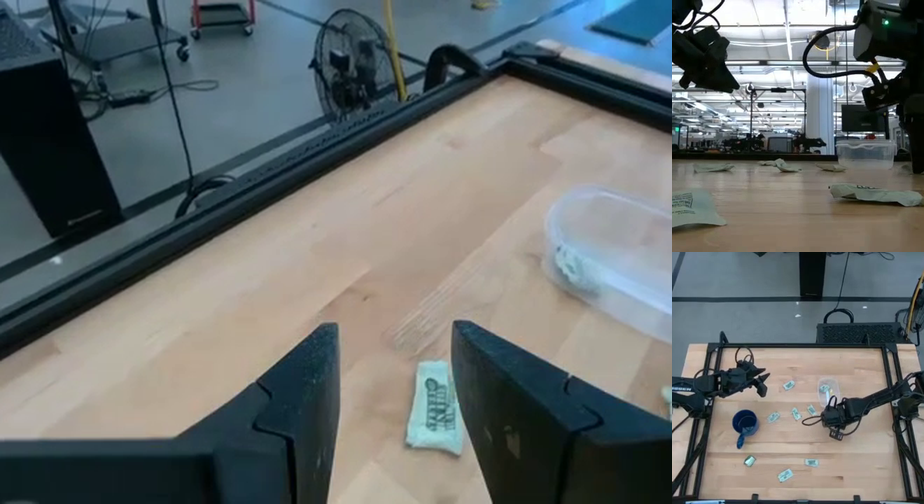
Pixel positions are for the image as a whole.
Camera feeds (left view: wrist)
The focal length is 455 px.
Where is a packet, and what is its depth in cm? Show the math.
Pixel: (433, 407)
Opposite edges: (432, 449), (446, 362)
Apparent size = √((446 − 432)² + (449 − 362)²) = 88 px
Physical size ≈ 5.6 cm
Distance = focal length × physical size ÷ apparent size = 455 × 5.6 ÷ 88 = 29.0 cm
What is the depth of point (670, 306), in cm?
33.4
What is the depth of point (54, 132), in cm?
131.8
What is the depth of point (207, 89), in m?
2.37
